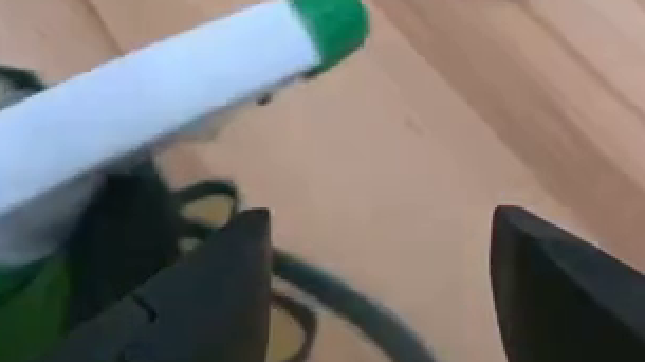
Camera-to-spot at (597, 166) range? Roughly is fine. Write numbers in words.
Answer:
twenty-seven centimetres
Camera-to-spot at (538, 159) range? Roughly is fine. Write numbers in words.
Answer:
twenty-seven centimetres
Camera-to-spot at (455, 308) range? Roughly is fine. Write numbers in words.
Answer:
twenty-six centimetres
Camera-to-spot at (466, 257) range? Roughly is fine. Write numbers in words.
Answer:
twenty-seven centimetres
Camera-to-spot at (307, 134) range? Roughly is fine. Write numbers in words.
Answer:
thirty centimetres
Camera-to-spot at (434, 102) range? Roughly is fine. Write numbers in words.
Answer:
twenty-nine centimetres
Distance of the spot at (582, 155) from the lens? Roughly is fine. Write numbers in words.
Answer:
twenty-seven centimetres
